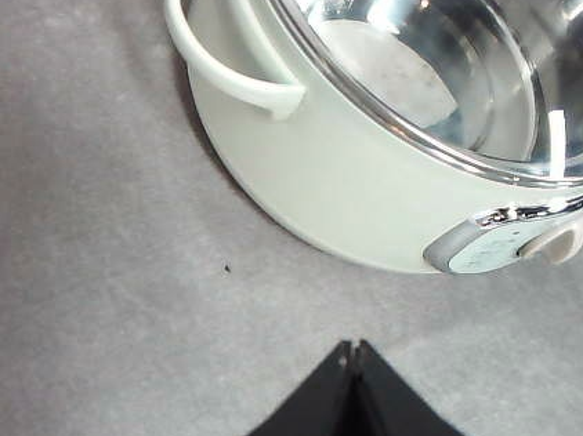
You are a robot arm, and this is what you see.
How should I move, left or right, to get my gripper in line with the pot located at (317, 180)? left
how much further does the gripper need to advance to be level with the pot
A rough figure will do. 166mm
